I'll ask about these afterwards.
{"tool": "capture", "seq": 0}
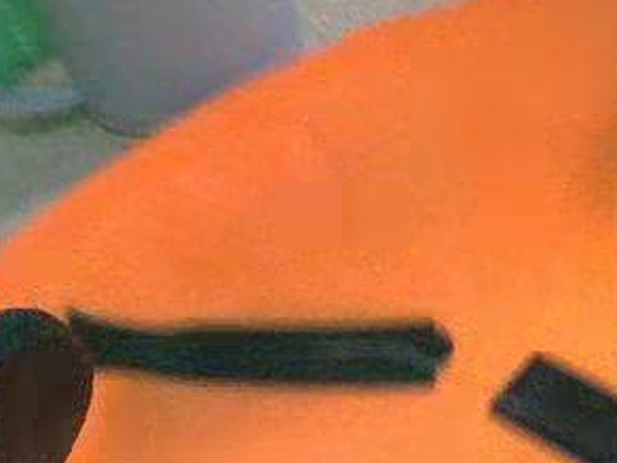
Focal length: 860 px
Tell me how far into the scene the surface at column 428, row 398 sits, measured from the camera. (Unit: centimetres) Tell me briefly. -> 17.9 centimeters.
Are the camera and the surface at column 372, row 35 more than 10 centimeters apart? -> Yes
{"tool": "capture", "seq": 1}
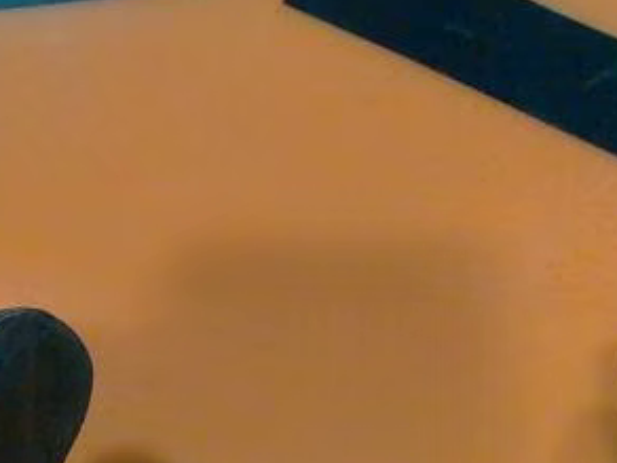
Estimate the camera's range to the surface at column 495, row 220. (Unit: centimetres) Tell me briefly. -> Roughly 12.8 centimeters from the viewpoint.
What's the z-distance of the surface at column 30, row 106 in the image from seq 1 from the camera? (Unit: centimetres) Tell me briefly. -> About 14.7 centimeters from the camera.
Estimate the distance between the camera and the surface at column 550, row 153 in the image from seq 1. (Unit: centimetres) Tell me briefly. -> Approximately 13.4 centimeters.
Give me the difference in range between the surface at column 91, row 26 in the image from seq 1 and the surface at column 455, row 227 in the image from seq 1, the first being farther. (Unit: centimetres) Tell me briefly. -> 2.7 centimeters.
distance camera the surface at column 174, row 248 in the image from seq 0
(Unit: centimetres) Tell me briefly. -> Around 22.8 centimeters.
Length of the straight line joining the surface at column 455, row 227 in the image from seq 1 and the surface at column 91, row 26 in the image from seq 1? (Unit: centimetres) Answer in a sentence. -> I'd say 7.6 centimeters.
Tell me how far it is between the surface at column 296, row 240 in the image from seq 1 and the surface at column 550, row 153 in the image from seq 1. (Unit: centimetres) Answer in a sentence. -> It's about 4.1 centimeters.
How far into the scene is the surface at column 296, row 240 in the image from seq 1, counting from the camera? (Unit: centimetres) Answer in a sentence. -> I'd say 13.1 centimeters.
